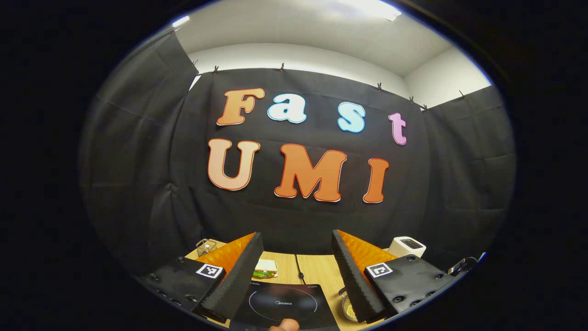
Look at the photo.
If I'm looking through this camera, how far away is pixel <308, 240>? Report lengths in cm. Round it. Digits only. 69
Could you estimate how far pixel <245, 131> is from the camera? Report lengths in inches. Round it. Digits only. 29
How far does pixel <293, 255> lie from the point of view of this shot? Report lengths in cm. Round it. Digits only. 63
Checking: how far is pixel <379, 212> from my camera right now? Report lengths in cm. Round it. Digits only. 70
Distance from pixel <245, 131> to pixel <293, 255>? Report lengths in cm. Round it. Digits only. 78
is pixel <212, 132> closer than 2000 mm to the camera Yes
